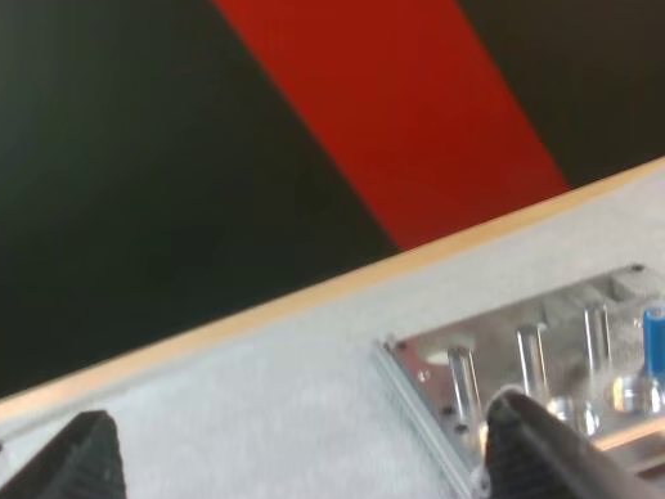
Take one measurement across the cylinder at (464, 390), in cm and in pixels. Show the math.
Physical size ≈ 5.5 cm
Opposite edges: (458, 347), (470, 421)
Apparent size = √((470 − 458)² + (421 − 347)²) = 75 px
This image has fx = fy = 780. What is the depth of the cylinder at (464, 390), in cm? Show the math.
Distance from the camera = focal length × physical size / apparent size = 780 × 5.5 / 75 = 57.2 cm
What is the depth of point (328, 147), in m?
1.212
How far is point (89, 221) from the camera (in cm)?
116.0
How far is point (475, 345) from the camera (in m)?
0.656
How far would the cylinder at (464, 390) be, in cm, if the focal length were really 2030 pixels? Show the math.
Distance from the camera = focal length × physical size / apparent size = 2030 × 5.5 / 75 = 148.9 cm
